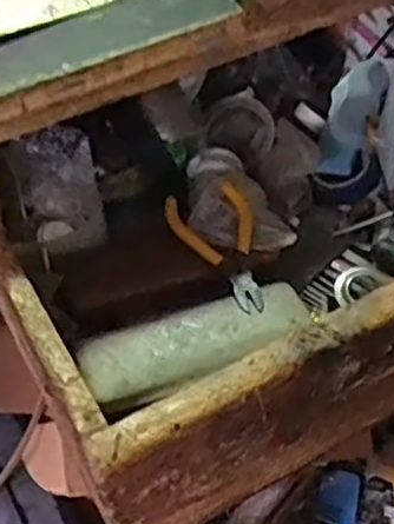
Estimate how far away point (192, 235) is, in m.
0.511
